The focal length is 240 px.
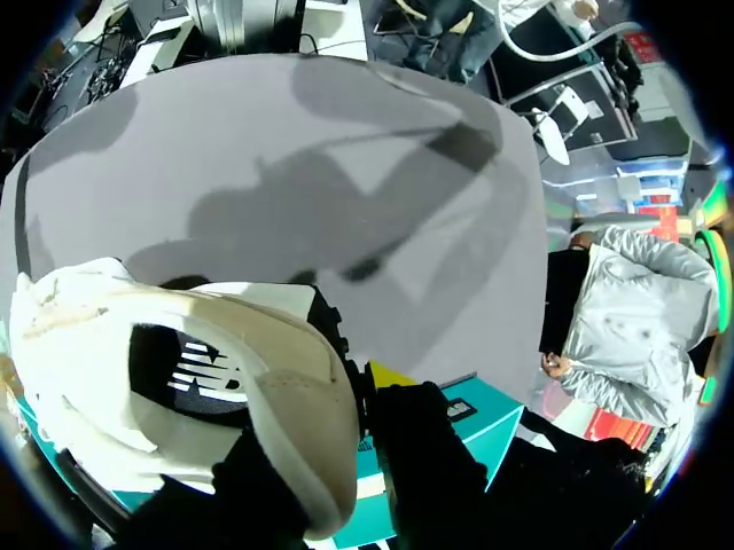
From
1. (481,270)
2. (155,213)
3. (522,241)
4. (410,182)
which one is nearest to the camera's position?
(155,213)

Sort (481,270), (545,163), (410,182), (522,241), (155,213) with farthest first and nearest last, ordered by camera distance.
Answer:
(545,163), (522,241), (481,270), (410,182), (155,213)

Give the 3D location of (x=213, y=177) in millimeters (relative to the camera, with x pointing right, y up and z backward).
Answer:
(-198, 133, -268)

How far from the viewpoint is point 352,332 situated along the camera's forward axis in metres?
0.346

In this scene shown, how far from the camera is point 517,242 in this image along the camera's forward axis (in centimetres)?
45.0

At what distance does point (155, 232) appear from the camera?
246mm

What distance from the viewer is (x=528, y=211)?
0.460 meters

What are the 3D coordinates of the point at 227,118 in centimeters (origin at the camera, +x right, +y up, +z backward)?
(-19.3, 22.9, -26.2)

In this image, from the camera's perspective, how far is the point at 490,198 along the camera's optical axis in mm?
413

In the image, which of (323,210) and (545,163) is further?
(545,163)

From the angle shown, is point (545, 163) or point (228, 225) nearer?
point (228, 225)

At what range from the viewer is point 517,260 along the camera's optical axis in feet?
1.487

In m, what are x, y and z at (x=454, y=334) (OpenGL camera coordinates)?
(0.172, -0.108, -0.406)

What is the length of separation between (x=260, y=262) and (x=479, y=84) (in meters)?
2.125

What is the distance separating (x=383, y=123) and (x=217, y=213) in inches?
11.25

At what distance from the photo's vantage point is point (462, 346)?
1.365ft

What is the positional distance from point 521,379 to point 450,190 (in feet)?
1.738

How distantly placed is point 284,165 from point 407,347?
33.2 cm

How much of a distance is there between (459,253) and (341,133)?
276mm

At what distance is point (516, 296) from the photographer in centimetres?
46.1

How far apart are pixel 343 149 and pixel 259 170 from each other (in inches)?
4.85

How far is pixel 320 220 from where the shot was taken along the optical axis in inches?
12.61
